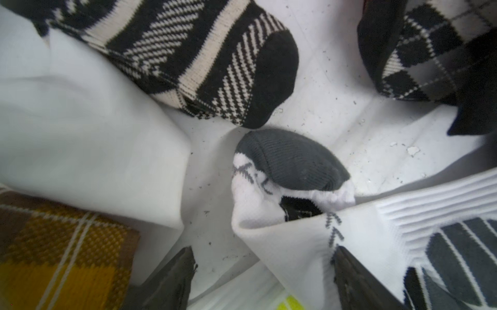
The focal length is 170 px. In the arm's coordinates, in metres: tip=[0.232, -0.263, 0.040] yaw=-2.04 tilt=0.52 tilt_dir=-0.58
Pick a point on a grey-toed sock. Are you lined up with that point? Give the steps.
Grey-toed sock: at (293, 161)
Spot straight below the gripper: (254, 235)
Error right in the picture ~ 0.022 m
Error up in the picture ~ 0.047 m
Picture right, in the arm's axes = (cos(yaw), sin(yaw)) = (cos(-2.04), sin(-2.04)) = (-0.452, -0.892)
Picture up, in the arm's axes = (-sin(yaw), cos(yaw)) = (0.892, -0.452)
Move = error right * picture right + error up * picture up = 0.022 * (-0.452, -0.892) + 0.047 * (0.892, -0.452) = (0.032, -0.041) m
Goal = tip + move = (0.232, -0.263) + (0.032, -0.041) = (0.264, -0.304) m
Length of the move = sqrt(0.032**2 + (-0.041)**2) = 0.052 m
Lined up (within 0.02 m)? 0.052 >= 0.02, so no
